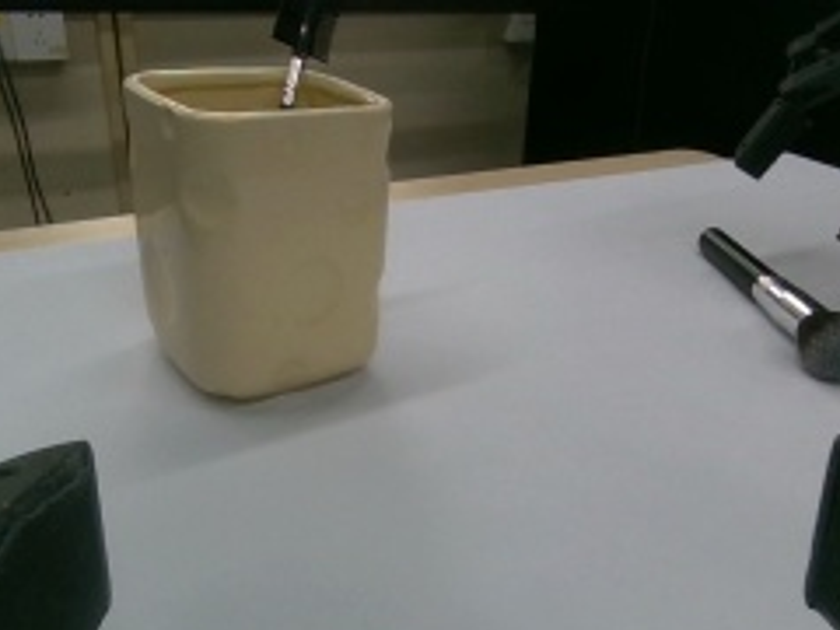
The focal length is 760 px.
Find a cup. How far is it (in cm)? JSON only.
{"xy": [260, 180], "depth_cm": 24.8}
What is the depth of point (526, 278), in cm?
42.3
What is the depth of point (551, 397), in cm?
31.9
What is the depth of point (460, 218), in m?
0.50
